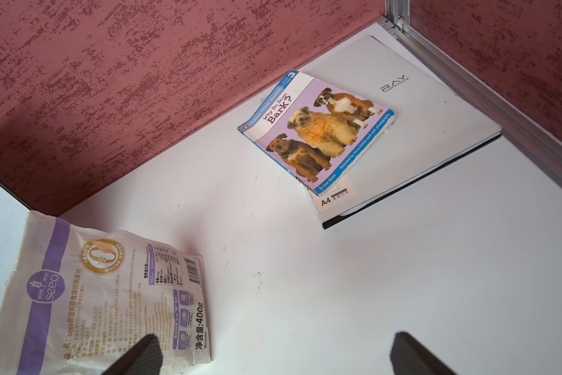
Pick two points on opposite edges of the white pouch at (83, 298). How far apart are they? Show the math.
Physical size ≈ 14.3 cm
Edges: (77, 226), (89, 370)
Apparent size = sqrt((89 - 77)^2 + (370 - 226)^2) = 144 px
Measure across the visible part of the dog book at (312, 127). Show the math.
Physical size ≈ 15.1 cm
Edges: (281, 165), (344, 90)
Apparent size = sqrt((344 - 281)^2 + (165 - 90)^2) = 98 px
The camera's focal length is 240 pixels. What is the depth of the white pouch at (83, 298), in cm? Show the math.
Depth = focal length * physical size / apparent size = 240 * 14.3 / 144 = 23.8 cm
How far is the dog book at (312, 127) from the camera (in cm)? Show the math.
Depth = focal length * physical size / apparent size = 240 * 15.1 / 98 = 37.0 cm
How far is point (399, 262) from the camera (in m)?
0.278
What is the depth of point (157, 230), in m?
0.486
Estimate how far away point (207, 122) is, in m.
0.617
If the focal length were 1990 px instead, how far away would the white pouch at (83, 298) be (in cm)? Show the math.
Depth = focal length * physical size / apparent size = 1990 * 14.3 / 144 = 197.6 cm
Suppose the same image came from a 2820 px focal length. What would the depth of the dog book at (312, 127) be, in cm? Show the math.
Depth = focal length * physical size / apparent size = 2820 * 15.1 / 98 = 434.5 cm
